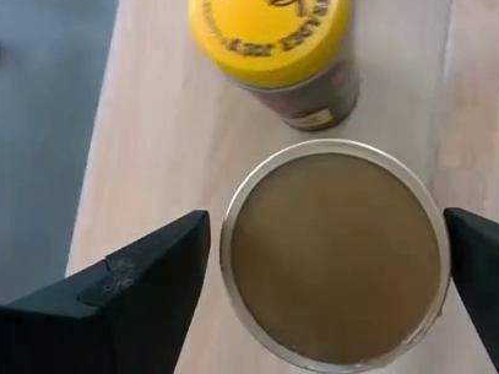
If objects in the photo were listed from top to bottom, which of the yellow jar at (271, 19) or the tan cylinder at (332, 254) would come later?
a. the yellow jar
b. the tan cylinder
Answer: b
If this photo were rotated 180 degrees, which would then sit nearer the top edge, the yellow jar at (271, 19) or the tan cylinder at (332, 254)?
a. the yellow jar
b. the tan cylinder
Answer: b
